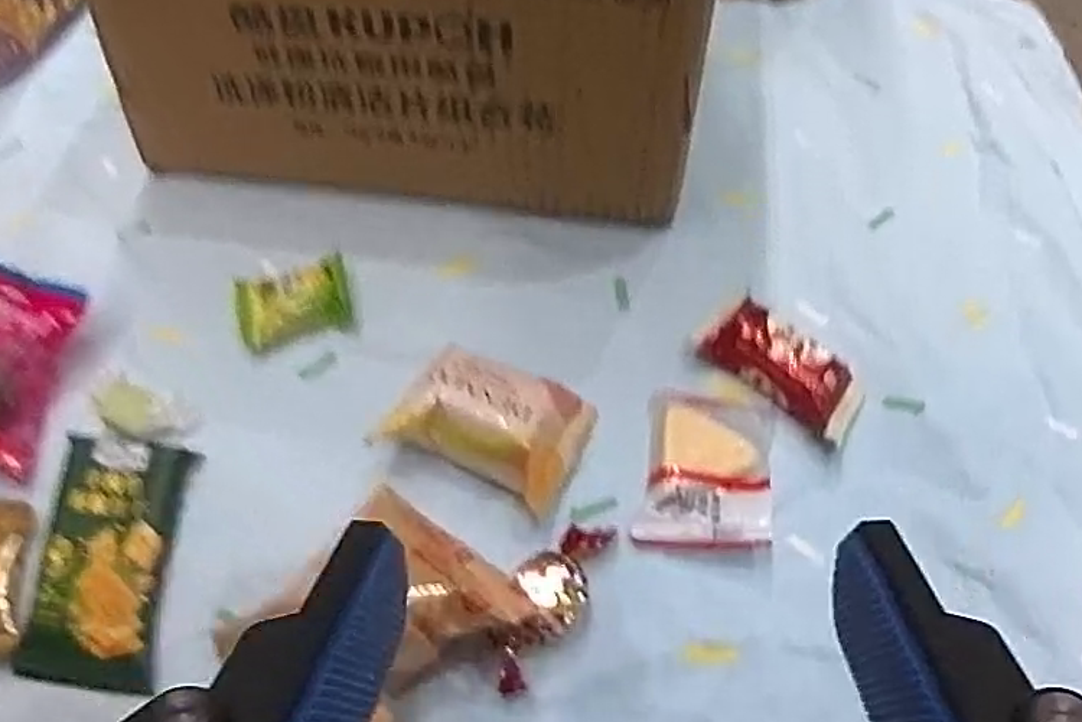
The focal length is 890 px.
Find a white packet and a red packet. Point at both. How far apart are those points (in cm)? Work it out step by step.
White packet: at (704, 474), depth ≈ 27.9 cm
Red packet: at (776, 368), depth ≈ 29.7 cm
Offset in the image plane ≈ 4.1 cm
Depth offset = 29.7 - 27.9 = 1.8 cm
Straight-line distance = √(offset in the image plane² + depth offset²) = √(4.1² + 1.8²) = 4.5 cm
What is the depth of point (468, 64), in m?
0.291
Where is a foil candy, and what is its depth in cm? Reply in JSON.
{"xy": [550, 589], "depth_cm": 24.7}
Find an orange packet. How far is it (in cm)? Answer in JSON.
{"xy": [434, 589], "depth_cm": 22.1}
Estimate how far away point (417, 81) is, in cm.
29.8
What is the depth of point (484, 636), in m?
0.247
